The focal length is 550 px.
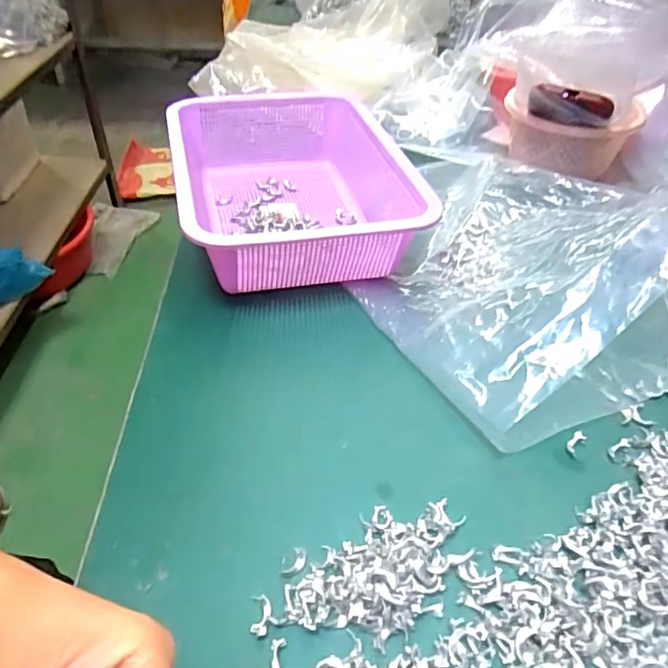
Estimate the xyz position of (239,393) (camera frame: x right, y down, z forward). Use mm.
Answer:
(-70, 44, 405)

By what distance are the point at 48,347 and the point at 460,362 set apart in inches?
49.37

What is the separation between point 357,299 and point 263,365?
121 mm

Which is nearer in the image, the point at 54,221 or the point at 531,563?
the point at 531,563

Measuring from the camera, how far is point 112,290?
1.552m

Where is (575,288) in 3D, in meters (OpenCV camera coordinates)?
(0.171, -0.032, 0.410)

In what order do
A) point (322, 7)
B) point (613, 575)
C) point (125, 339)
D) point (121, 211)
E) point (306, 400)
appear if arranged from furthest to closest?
point (121, 211), point (125, 339), point (322, 7), point (306, 400), point (613, 575)

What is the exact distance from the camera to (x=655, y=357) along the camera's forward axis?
470 mm

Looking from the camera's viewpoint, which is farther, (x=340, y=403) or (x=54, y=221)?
(x=54, y=221)

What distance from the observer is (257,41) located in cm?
80.0

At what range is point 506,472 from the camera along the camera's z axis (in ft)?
1.264

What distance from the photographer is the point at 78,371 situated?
1.323 meters

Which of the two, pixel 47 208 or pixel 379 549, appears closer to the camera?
pixel 379 549

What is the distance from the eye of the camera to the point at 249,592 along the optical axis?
30.7 centimetres

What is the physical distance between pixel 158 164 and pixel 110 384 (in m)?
1.104

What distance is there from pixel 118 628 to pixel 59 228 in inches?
62.37

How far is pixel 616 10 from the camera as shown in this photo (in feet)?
2.338

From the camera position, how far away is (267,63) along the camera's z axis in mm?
785

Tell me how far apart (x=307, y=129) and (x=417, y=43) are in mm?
335

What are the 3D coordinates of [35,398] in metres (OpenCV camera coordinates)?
(-0.711, 0.154, 1.268)

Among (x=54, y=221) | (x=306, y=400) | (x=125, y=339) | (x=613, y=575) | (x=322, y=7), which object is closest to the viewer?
(x=613, y=575)

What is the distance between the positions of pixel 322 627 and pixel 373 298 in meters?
0.284

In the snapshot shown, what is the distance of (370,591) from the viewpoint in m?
0.301
